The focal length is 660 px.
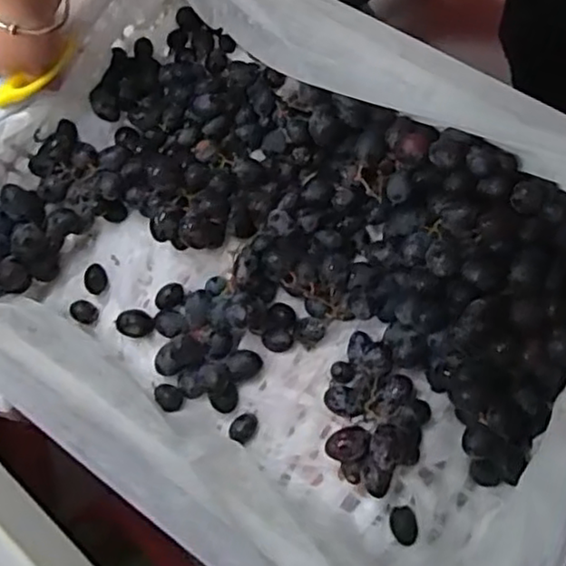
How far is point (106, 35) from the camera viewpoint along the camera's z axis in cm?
59.7

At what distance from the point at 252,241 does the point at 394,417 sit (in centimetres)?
18.8

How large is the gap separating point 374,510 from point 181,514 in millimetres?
183

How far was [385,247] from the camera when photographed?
0.55m

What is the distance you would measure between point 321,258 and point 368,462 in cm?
15.7

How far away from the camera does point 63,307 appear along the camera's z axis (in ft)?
2.00

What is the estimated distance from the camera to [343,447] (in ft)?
1.68

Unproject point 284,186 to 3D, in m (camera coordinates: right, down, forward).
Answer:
(0.002, -0.085, 0.566)

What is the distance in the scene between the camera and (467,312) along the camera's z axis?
483 mm

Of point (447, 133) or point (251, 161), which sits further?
point (251, 161)

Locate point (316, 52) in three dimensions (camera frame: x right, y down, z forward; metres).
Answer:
(0.026, -0.178, 0.489)

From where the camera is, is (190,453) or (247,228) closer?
(190,453)

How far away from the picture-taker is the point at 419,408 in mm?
533

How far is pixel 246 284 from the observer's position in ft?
1.81

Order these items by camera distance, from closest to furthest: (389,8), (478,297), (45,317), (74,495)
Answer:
(478,297)
(45,317)
(74,495)
(389,8)

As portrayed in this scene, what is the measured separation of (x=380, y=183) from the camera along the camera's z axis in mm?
531

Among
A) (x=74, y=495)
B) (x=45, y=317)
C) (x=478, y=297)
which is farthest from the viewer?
(x=74, y=495)

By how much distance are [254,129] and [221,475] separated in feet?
0.94

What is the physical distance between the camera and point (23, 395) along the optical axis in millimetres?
476

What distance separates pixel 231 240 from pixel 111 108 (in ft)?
0.53

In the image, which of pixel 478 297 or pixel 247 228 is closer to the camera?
pixel 478 297

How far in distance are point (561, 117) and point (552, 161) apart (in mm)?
39

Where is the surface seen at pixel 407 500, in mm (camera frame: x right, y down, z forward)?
(101, 170, 560)
